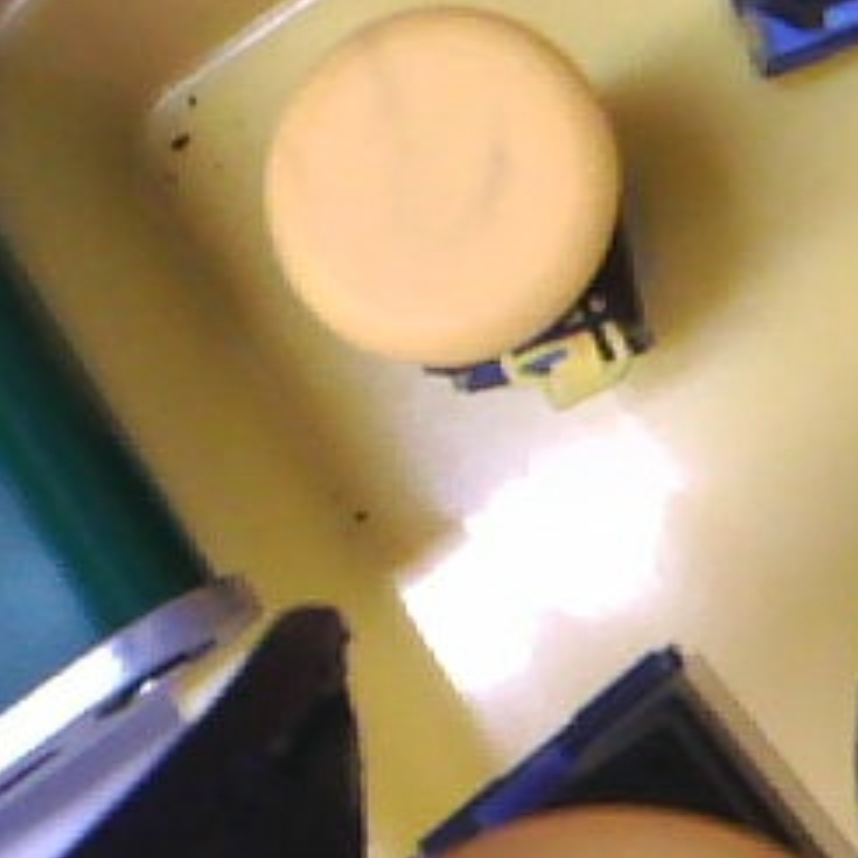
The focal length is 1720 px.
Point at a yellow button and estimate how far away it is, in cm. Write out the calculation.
Location: (443, 166)
Opposite edges: (317, 314), (570, 61)
Span in pixels = √((570 - 317)² + (314 - 61)²) = 358 px
True span ≈ 3.9 cm
Distance = focal length · true span / span in pixels = 1720 · 3.9 / 358 = 18.7 cm
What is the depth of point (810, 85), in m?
0.257
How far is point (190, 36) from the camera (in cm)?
26.4
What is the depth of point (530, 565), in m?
0.253
